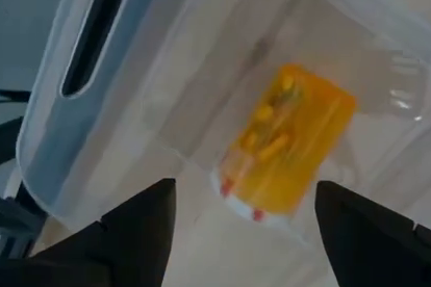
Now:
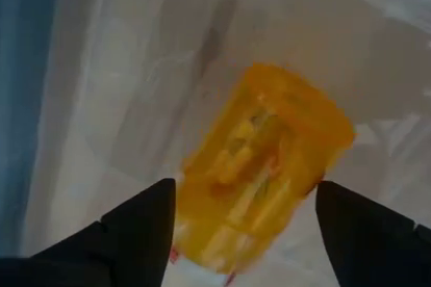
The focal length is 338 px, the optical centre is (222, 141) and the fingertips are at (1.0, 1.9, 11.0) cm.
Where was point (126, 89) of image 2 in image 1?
[184, 80]
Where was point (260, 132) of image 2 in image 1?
[286, 114]
